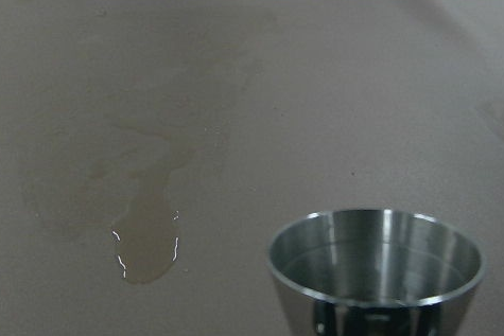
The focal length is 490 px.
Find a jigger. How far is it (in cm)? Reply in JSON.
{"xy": [377, 285], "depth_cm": 20.4}
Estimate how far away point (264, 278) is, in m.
0.26
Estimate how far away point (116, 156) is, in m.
0.32
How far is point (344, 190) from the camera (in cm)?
32.3
